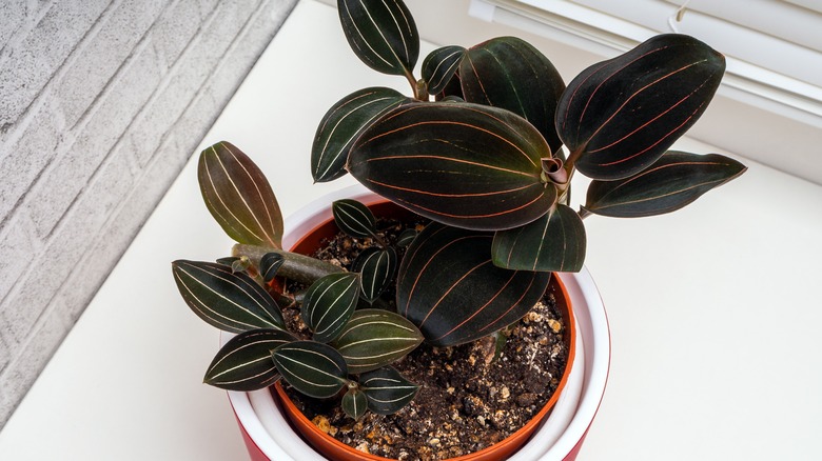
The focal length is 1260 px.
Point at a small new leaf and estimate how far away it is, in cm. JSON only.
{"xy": [663, 184], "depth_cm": 45.1}
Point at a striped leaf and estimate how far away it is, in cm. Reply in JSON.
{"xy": [455, 163], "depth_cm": 41.7}
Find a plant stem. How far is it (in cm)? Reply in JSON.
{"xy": [290, 263], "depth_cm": 49.9}
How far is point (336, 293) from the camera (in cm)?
45.4
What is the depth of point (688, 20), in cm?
66.0
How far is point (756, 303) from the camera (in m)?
0.660
